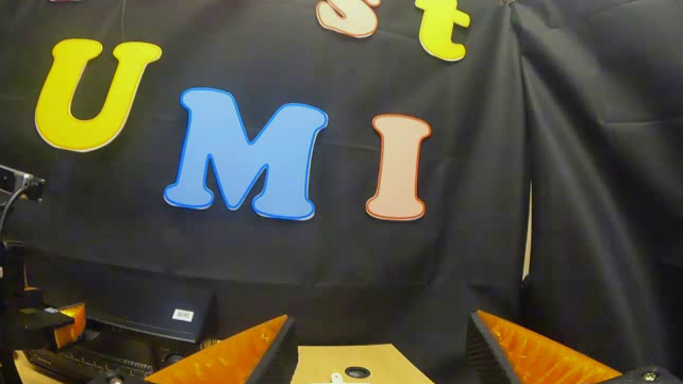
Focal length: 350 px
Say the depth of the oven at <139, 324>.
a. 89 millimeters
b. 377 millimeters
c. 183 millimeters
b. 377 millimeters
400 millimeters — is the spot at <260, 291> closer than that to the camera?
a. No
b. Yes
a. No
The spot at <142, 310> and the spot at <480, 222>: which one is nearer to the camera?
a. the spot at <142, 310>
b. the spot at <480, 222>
a. the spot at <142, 310>
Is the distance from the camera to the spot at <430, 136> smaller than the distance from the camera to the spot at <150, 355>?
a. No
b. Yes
a. No
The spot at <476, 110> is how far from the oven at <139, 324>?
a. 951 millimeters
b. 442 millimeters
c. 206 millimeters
a. 951 millimeters
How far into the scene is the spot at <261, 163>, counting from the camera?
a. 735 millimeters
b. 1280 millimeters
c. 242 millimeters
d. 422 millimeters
a. 735 millimeters
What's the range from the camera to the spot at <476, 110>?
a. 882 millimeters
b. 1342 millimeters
a. 882 millimeters
